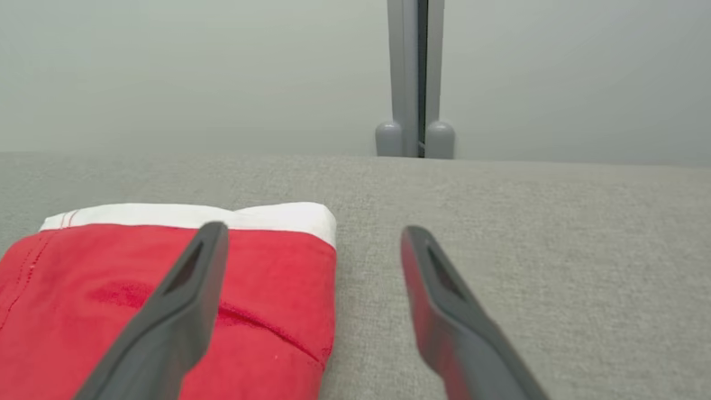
Q: What is the Euclidean distance between the point at [33, 101] and the point at [344, 62]?
A. 0.369 meters
B. 0.597 meters
A: B.
Q: The point at [520, 314] is how far from the camera?
A. 0.462 meters
B. 0.220 meters
A: B.
Q: Depth of the point at [704, 59] from the viewer?
A. 0.316 meters
B. 0.512 meters
C. 0.195 meters
A: B.
Q: Would the point at [550, 123] be farther from the viewpoint than the point at [423, 259]?
A. No
B. Yes
A: B.
Q: Say the depth of the point at [33, 101].
A. 0.761 meters
B. 1.518 meters
A: A.
Q: What's the depth to the point at [344, 62]?
A. 1.235 meters
B. 2.547 meters
C. 0.599 meters
D. 5.252 meters
A: C.
